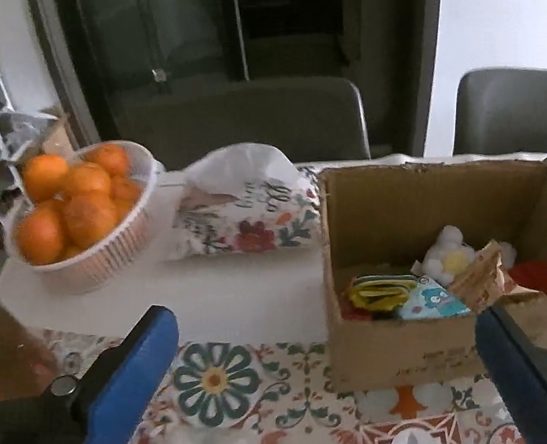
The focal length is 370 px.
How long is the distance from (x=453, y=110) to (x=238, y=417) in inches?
56.58

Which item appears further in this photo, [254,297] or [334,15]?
[334,15]

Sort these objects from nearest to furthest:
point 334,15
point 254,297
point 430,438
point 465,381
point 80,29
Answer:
point 430,438 → point 465,381 → point 254,297 → point 80,29 → point 334,15

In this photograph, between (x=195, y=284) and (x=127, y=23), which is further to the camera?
(x=127, y=23)

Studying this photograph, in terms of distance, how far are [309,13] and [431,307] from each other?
5.295 ft

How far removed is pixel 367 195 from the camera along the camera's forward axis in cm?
32.6

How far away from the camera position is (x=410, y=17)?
1.253 meters

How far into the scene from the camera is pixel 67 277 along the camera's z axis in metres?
0.414

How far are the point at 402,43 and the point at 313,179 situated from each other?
4.143 feet

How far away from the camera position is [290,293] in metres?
0.410

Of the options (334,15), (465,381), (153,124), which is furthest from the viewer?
(334,15)

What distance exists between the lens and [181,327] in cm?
39.7

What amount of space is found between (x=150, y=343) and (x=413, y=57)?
1500mm

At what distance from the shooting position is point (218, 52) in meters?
1.365

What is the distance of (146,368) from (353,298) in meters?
0.233

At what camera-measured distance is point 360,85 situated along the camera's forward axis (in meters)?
1.563

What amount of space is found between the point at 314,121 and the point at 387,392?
39.8 centimetres

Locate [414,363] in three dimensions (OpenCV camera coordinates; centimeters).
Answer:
(10.7, 11.3, 25.9)

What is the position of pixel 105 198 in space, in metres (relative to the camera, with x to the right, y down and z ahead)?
(-0.205, -0.026, 0.415)

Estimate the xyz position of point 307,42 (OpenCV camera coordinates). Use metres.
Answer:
(0.142, -0.861, 1.621)

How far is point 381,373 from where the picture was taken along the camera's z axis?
0.277 metres

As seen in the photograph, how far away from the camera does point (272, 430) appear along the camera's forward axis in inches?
12.02

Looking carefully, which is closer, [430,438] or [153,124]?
[430,438]
